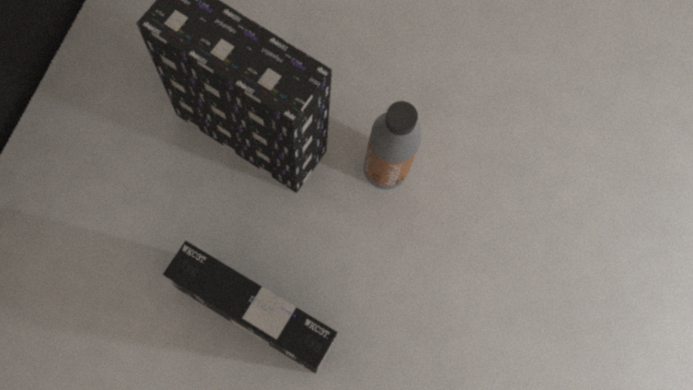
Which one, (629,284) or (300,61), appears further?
(629,284)

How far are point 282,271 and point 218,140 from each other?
6.59 inches

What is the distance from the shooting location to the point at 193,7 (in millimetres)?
639

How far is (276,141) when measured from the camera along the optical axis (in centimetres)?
68.6

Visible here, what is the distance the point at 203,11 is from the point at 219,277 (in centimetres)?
24.8

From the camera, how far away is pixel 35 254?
30.36 inches

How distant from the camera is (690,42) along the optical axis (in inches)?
35.04

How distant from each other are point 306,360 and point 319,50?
383 millimetres

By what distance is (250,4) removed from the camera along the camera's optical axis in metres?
0.88

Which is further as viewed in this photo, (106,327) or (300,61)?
(106,327)

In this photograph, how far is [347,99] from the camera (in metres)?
0.84

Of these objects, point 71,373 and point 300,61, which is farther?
point 71,373

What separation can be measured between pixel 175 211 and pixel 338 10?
31.6 cm

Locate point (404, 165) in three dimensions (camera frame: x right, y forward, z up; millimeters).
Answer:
(60, 744, 31)

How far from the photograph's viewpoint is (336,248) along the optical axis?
31.13 inches

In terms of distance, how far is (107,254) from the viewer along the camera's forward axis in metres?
0.78

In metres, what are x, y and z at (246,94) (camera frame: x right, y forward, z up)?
(-0.088, 0.622, 0.087)
